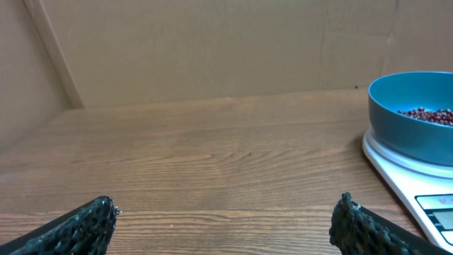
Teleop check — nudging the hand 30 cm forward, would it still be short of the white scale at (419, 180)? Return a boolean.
false
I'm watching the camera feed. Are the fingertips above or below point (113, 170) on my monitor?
below
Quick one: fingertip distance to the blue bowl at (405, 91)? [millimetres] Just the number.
400
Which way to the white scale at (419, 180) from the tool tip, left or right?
right
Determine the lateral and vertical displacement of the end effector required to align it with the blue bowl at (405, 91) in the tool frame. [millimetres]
283 to the right, 35 down
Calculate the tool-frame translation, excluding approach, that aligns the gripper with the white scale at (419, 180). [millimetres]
234 to the right, 106 down
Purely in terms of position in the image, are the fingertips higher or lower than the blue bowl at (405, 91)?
lower
